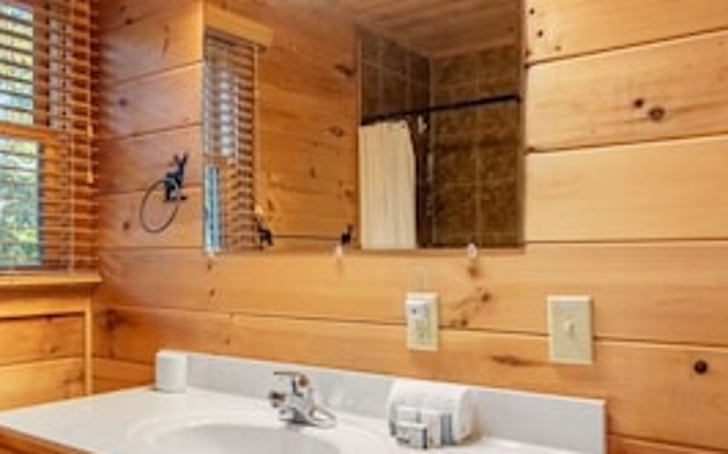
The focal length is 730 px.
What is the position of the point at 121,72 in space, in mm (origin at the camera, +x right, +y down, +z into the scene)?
(-719, -450, 2112)

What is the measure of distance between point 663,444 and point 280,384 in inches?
29.3

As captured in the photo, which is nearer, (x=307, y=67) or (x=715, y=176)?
(x=715, y=176)

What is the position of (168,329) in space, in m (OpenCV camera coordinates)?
(-0.55, 0.29, 1.97)

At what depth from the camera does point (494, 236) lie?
1433mm

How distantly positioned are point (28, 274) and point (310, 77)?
967 millimetres

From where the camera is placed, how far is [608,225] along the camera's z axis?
1317 mm

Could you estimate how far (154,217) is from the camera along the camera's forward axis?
2.01 meters

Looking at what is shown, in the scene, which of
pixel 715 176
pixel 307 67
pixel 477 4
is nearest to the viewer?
pixel 715 176

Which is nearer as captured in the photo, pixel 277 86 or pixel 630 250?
pixel 630 250

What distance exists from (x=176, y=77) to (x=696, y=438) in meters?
1.49

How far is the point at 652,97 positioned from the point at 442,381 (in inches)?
25.4

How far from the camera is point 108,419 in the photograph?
151cm

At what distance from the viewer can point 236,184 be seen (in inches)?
72.8

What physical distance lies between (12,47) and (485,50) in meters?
1.34

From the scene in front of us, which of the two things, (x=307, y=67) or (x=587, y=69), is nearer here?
(x=587, y=69)

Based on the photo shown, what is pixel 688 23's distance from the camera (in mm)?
1263

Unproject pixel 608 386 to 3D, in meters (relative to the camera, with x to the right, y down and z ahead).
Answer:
(0.42, 0.28, 1.30)

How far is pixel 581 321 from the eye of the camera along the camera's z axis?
1.33 meters

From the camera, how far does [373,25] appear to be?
164 cm

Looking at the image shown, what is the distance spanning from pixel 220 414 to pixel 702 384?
0.97 m

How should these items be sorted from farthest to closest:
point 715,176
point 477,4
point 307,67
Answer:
point 307,67 > point 477,4 > point 715,176

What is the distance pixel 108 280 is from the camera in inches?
83.8
